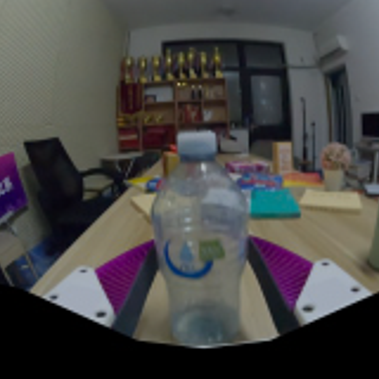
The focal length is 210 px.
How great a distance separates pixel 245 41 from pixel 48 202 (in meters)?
3.93

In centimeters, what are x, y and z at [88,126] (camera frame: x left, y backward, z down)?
(126.1, -225.8, -72.8)

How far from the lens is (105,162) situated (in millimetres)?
2798

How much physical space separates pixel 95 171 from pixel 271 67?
3.50m

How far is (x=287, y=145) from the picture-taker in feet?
2.87

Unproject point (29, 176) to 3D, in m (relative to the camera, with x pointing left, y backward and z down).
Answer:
(1.261, -1.248, -0.043)

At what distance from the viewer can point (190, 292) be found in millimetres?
142

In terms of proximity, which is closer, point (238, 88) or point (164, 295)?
point (164, 295)

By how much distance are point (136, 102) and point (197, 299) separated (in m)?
3.45

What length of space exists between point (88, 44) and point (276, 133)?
3431 millimetres

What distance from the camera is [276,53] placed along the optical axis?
10.084ft

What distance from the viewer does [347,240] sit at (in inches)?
12.56

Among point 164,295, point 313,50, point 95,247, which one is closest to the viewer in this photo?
point 164,295

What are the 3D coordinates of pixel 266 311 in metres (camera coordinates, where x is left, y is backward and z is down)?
(-0.092, -0.215, 0.159)

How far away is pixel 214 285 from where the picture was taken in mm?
139

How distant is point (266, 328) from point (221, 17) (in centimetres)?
409.8

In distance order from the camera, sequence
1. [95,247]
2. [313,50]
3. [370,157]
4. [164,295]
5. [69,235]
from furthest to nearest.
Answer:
[313,50], [370,157], [69,235], [95,247], [164,295]

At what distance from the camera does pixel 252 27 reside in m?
2.91

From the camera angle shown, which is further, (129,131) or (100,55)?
(129,131)

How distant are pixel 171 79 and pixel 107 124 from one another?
1.26 m

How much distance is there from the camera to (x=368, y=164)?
1.71m

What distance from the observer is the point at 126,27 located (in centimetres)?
280.6

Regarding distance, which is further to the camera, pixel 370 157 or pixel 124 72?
pixel 124 72
